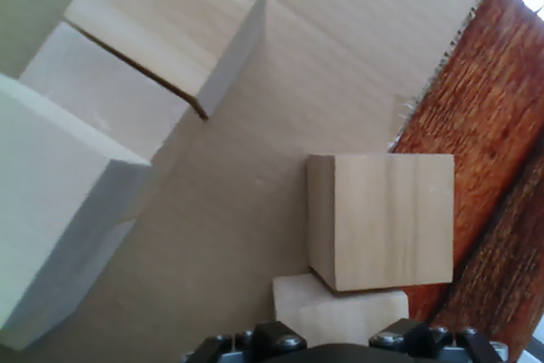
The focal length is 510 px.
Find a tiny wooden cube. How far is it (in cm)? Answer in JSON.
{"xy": [380, 195], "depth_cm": 22.6}
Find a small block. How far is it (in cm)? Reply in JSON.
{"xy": [187, 32], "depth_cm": 21.0}
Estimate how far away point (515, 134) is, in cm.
30.6
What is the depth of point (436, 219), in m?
0.234
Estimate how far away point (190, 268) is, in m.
0.269
